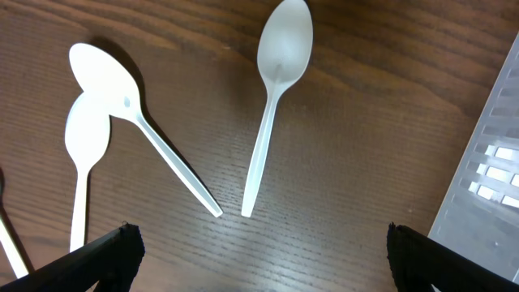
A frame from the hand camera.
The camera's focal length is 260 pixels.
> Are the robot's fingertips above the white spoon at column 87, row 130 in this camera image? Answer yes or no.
No.
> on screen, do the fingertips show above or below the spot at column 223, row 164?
In the image, the fingertips are below the spot at column 223, row 164.
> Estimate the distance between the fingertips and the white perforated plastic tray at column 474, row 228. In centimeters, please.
Estimated at 17 centimeters.
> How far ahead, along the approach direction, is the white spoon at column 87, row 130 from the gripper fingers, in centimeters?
Still 13 centimeters.
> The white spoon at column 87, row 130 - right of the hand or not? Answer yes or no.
no
